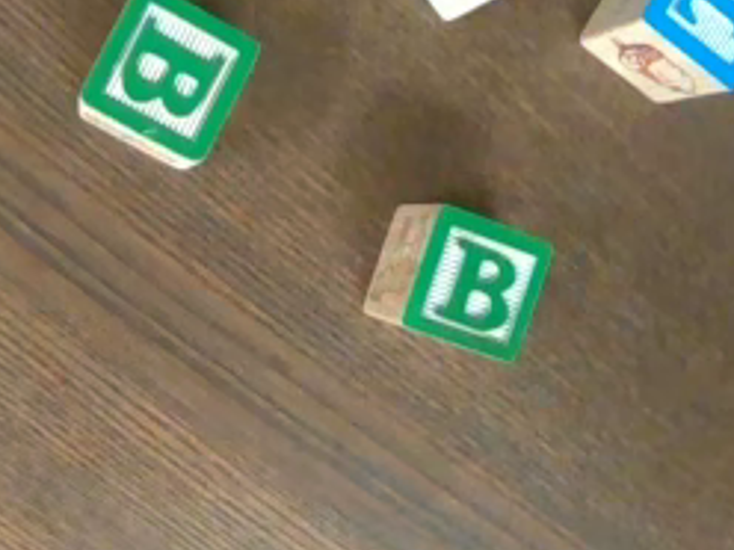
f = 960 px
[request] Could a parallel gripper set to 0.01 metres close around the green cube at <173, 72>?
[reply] no
